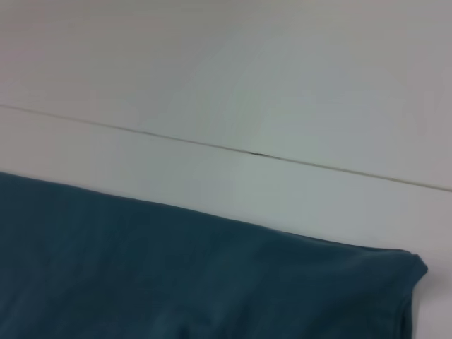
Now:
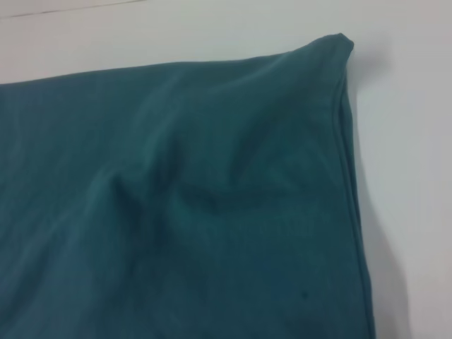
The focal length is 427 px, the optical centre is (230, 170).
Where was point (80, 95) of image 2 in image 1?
[167, 221]
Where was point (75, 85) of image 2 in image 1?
[165, 209]
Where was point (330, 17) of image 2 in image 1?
[408, 219]
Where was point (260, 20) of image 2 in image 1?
[343, 201]
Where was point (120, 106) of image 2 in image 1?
[200, 243]
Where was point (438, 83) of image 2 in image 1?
out of view
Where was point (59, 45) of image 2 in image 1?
[159, 167]
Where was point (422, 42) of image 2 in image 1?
out of view
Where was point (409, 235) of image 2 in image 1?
out of view
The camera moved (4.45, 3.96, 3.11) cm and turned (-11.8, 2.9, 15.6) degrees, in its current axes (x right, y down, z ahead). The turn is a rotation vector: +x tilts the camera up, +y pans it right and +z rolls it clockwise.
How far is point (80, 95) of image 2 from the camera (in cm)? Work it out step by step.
Same point in image 1: (167, 221)
Lens distortion: small
Corrected for the turn = (167, 221) rotated by (11.8, -2.9, -15.6) degrees = (150, 152)
Disparity in x = 150 - 80 = 70 px
Pixels from centre = 150 - 230 = -80 px
Depth = (focal length × move right - pixels from centre × move ahead) / disparity = (427 × 4.45 - (-80) × 3.11) / 70 = (1900.15 - (-248.8)) / 70 = 2148.95 / 70 = 30.7 cm
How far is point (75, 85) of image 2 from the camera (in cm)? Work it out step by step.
Same point in image 1: (165, 209)
Lens distortion: small
Corrected for the turn = (165, 209) rotated by (11.8, -2.9, -15.6) degrees = (144, 141)
Disparity in x = 144 - 75 = 69 px
Pixels from centre = 144 - 230 = -86 px
Depth = (focal length × move right - pixels from centre × move ahead) / disparity = (427 × 4.45 - (-86) × 3.11) / 69 = (1900.15 - (-267.46)) / 69 = 2167.61 / 69 = 31.4 cm
